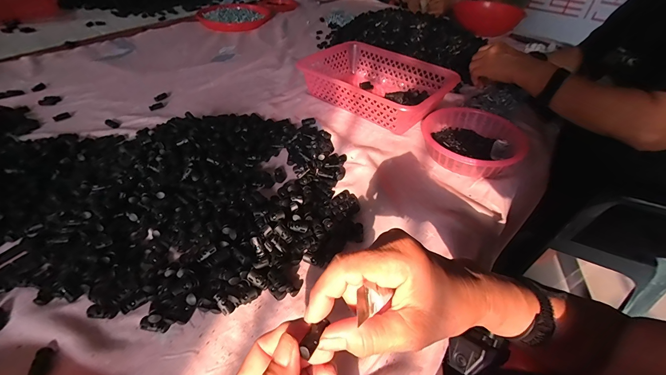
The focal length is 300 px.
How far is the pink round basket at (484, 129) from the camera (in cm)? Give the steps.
Opposite edges: (420, 125), (528, 152)
Physical size ≈ 19.5 cm
Size in the image = √((528 - 420)² + (152 - 125)²) = 111 px
Distance from the camera = focal length · physical size / size in the image = 300 · 19.5 / 111 = 52.7 cm
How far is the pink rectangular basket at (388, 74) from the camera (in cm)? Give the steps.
Opposite edges: (299, 60), (437, 105)
Physical size ≈ 32.4 cm
Size in the image = √((437 - 299)² + (105 - 60)²) = 145 px
Distance from the camera = focal length · physical size / size in the image = 300 · 32.4 / 145 = 67.0 cm
